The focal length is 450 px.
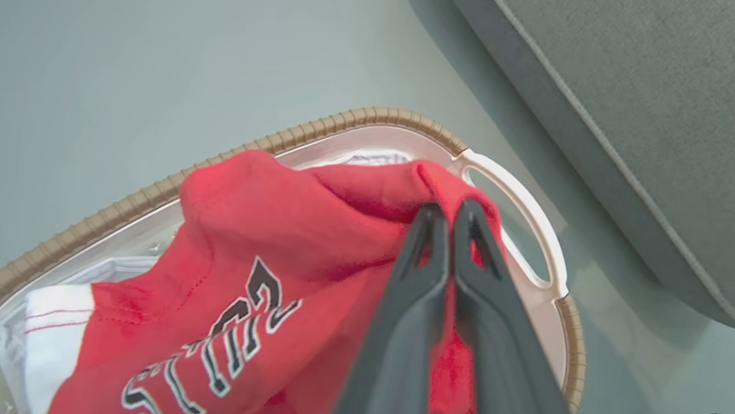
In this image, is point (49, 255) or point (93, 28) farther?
point (93, 28)

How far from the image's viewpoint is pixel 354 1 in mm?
492

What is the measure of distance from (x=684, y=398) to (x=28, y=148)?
665 mm

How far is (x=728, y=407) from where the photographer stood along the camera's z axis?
45.7 cm

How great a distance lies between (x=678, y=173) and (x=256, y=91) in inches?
14.96

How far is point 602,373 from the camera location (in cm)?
43.2

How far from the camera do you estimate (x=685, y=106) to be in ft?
0.980

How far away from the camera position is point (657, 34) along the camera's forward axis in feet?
0.956

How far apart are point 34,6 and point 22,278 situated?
0.305m

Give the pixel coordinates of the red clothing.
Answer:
(220, 311)

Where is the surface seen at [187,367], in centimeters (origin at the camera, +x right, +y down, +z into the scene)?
(-5.6, 5.1, 15.1)

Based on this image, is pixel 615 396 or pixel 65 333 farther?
pixel 615 396

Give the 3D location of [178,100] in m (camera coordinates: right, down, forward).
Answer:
(-0.162, -0.093, 0.406)

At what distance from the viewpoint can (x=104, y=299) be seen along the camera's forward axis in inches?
8.27

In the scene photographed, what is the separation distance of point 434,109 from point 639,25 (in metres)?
0.222

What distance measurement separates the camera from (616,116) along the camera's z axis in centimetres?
35.1

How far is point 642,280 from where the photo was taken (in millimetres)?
481

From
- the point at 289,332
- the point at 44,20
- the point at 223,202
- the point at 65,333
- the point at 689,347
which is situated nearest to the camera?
the point at 289,332
